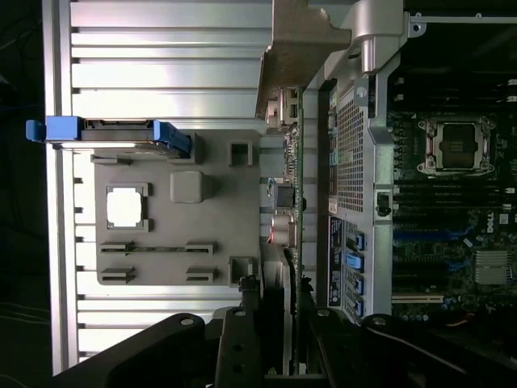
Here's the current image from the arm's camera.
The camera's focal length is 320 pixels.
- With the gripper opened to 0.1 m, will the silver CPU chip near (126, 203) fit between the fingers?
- yes
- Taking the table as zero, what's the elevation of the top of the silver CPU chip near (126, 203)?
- It reaches 0.022 m.
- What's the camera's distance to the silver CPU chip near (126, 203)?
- 0.407 m, roughly.
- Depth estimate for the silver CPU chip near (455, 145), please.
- That's 0.408 m.
